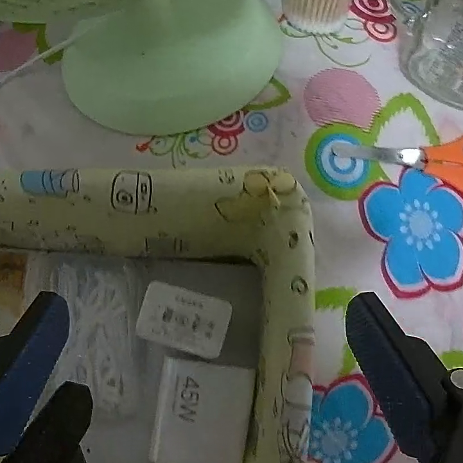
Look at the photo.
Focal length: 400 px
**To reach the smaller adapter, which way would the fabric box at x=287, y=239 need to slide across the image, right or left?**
left

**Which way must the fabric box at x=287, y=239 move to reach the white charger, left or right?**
left

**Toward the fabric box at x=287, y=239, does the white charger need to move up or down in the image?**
up

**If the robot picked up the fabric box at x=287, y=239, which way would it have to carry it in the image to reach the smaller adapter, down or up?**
down

